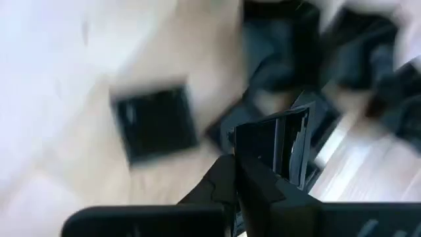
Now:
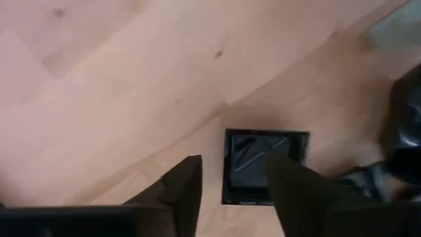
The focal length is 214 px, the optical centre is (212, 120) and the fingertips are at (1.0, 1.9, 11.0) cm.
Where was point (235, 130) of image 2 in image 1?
[124, 96]
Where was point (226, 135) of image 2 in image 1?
[118, 104]
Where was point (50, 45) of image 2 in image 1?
out of view
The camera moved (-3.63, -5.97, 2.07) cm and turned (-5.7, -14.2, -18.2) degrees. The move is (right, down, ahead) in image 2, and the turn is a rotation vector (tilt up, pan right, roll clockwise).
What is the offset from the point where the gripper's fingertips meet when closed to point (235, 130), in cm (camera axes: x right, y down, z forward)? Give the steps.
Match in image 1: (124, 96)
Lens distortion: small
Corrected for the turn = (124, 96) rotated by (5.7, 14.2, 18.2) degrees = (194, 59)
Shift in y = 59 - 130 = -71 px
Pixels from centre = 59 - 120 = -61 px
Depth = (focal length * move down - pixels from centre * move ahead) / shift = (214 * (-5.97) - (-61) * 2.07) / (-71) = (-1277.58 - (-126.27)) / (-71) = -1151.31 / (-71) = 16.2 cm
Right of the camera = (x - centre x) * depth / focal length = (235 - 212) * 16.2 / 214 = 1.7 cm
Down from the camera = (y - centre y) * depth / focal length = (130 - 120) * 16.2 / 214 = 0.8 cm
From the fingertips = (right, down, depth) - fingertips = (1.7, 0.8, 16.2) - (1.0, 1.9, 11.0) = (0.7, -1.1, 5.2) cm
Between the fingers? no
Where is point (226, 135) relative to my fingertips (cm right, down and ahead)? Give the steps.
Match in image 1: (118, 104)
Lens distortion: small
Corrected for the turn = (118, 104) rotated by (5.7, 14.2, 18.2) degrees = (186, 65)
Shift in y = 65 - 135 = -70 px
Pixels from centre = 65 - 120 = -55 px
Depth = (focal length * move down - pixels from centre * move ahead) / shift = (214 * (-5.97) - (-55) * 2.07) / (-70) = (-1277.58 - (-113.85)) / (-70) = -1163.73 / (-70) = 16.6 cm
Right of the camera = (x - centre x) * depth / focal length = (226 - 212) * 16.6 / 214 = 1.1 cm
Down from the camera = (y - centre y) * depth / focal length = (135 - 120) * 16.6 / 214 = 1.2 cm
From the fingertips = (right, down, depth) - fingertips = (1.1, 1.2, 16.6) - (1.0, 1.9, 11.0) = (0.1, -0.7, 5.6) cm
Between the fingers? no
